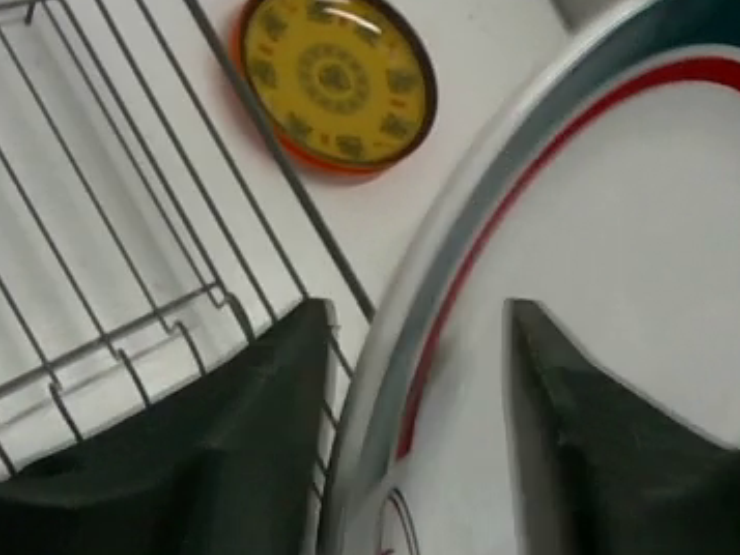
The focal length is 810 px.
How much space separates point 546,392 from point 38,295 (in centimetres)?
38.9

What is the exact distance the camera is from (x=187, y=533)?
0.074 metres

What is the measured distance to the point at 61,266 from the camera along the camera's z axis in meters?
0.443

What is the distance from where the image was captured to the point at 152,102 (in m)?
0.496

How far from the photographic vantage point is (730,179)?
0.199 metres

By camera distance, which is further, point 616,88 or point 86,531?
point 616,88

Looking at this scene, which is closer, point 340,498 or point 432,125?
point 340,498

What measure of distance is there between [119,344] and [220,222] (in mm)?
94

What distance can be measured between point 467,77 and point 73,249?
13.34 inches

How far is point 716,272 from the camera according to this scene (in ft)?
0.691

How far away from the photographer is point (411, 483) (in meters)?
0.150

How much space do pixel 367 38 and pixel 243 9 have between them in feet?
0.322

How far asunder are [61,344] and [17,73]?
0.511 ft

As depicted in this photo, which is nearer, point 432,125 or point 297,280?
point 297,280

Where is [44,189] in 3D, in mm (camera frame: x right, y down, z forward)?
(-175, -48, 452)

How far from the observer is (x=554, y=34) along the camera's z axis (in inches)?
28.26

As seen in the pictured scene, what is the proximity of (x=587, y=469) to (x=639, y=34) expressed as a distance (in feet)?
0.315

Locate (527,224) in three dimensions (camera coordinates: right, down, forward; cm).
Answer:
(3.1, -1.0, 15.8)

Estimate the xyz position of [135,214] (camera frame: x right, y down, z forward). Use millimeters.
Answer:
(-132, -37, 472)

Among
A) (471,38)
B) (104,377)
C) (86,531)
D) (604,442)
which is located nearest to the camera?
(86,531)

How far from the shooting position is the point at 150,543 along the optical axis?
0.066 meters

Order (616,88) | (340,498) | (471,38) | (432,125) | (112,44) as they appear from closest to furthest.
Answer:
(340,498), (616,88), (112,44), (432,125), (471,38)

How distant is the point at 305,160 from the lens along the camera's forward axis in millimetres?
527
